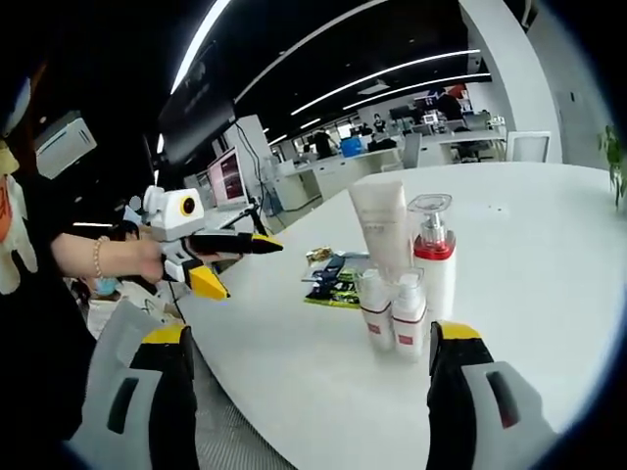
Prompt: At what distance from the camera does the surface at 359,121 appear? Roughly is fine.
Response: Around 501 centimeters.

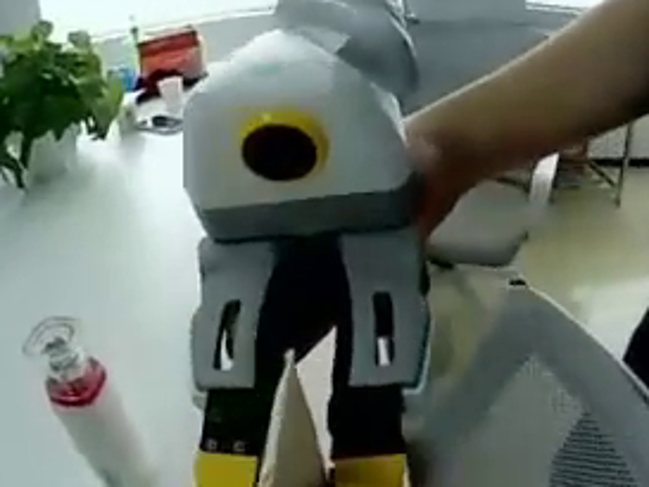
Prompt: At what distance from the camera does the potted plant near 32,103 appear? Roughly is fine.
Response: Around 83 centimeters.

